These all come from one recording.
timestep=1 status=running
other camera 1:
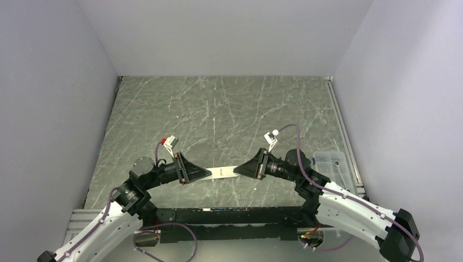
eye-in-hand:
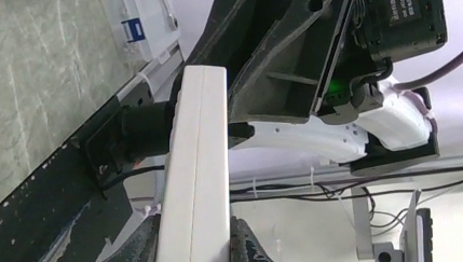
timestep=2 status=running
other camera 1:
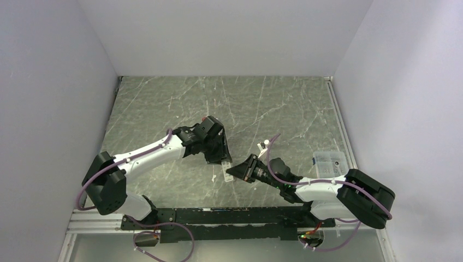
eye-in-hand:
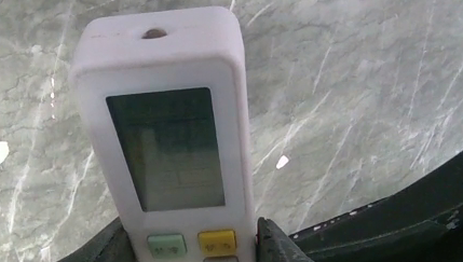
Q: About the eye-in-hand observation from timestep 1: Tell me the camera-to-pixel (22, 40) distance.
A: Depth: 0.413 m.
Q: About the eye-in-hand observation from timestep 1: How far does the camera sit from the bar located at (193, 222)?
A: That's 0.121 m.
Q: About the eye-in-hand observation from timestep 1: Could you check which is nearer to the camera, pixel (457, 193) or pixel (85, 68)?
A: Looks like pixel (85, 68).
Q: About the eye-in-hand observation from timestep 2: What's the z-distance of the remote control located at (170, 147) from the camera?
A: 0.105 m, roughly.
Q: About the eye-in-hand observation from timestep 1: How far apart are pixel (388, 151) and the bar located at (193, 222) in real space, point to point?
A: About 0.535 m apart.
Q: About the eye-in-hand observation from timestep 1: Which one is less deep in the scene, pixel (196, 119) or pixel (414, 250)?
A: Pixel (196, 119), I think.
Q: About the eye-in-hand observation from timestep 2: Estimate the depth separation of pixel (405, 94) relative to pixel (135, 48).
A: Roughly 0.251 m farther from the camera.
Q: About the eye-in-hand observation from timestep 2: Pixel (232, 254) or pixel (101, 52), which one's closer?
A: Pixel (101, 52) is nearer the lens.
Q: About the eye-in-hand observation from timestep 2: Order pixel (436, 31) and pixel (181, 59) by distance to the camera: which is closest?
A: Pixel (181, 59), I think.
